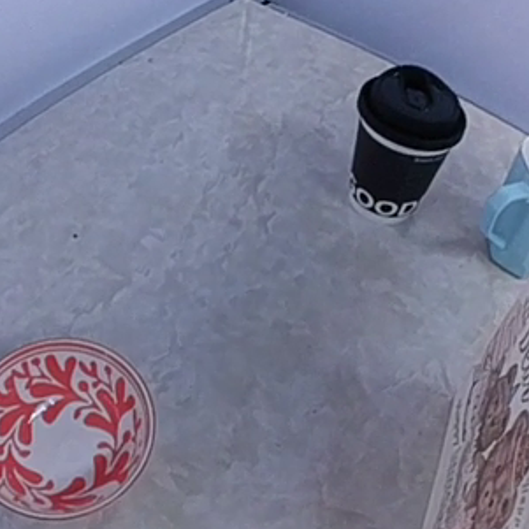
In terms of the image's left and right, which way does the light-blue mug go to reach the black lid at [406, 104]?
left

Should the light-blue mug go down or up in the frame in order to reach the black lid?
up

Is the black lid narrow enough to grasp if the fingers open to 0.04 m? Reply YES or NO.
NO

